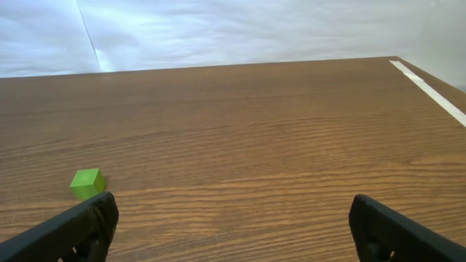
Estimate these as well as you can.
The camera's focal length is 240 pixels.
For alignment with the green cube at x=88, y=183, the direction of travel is left.
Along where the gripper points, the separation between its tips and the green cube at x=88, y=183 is 14.7 centimeters.
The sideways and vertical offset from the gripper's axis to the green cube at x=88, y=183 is 17.6 centimeters left and 11.5 centimeters down.
